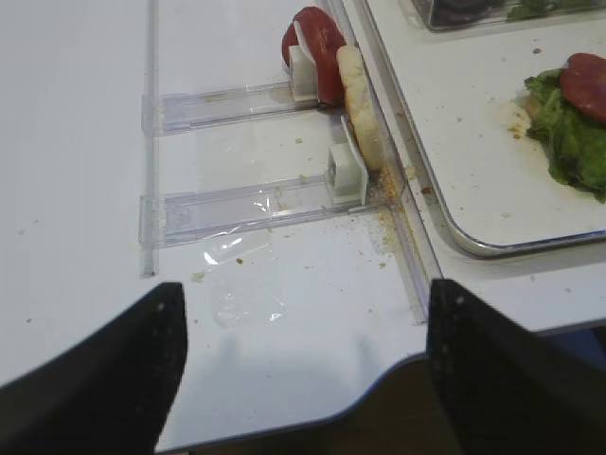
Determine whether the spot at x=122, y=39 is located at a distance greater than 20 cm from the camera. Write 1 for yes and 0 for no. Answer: 1
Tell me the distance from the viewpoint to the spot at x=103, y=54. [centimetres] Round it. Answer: 43 cm
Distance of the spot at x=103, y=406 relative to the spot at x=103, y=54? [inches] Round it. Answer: 16 in
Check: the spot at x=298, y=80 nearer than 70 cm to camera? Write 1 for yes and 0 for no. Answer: 1
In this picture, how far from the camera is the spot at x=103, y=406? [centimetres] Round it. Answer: 8 cm
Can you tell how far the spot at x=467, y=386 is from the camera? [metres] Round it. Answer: 0.10 m
